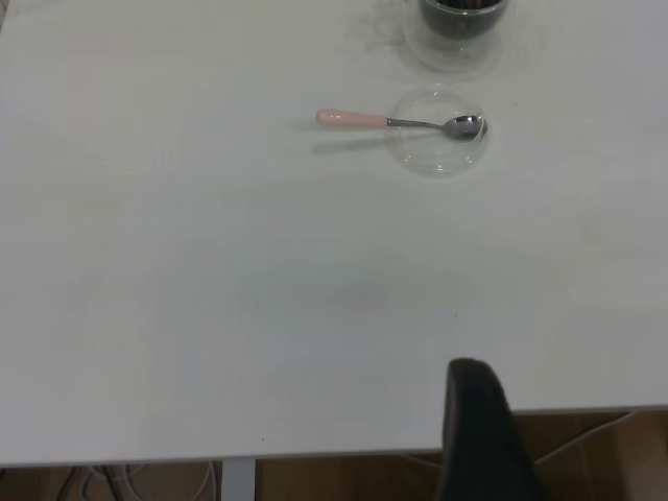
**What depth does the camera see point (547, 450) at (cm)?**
It's roughly 127.2 centimeters from the lens.

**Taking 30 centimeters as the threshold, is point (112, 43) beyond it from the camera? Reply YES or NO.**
YES

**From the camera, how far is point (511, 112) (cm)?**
About 56.4 centimeters from the camera.

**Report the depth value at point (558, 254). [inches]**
Depth: 19.9 inches.

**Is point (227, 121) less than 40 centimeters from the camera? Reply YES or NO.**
NO

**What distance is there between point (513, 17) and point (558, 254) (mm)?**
Best guess: 246 millimeters.

